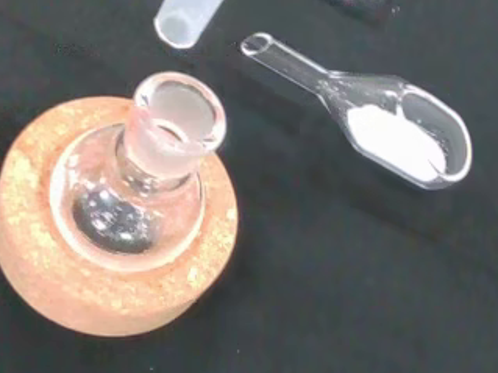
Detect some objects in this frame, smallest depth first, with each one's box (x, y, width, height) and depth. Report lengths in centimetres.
glass round-bottom flask: [50, 73, 176, 199], 30.0 cm
glass weighing funnel: [240, 33, 231, 157], 40.6 cm

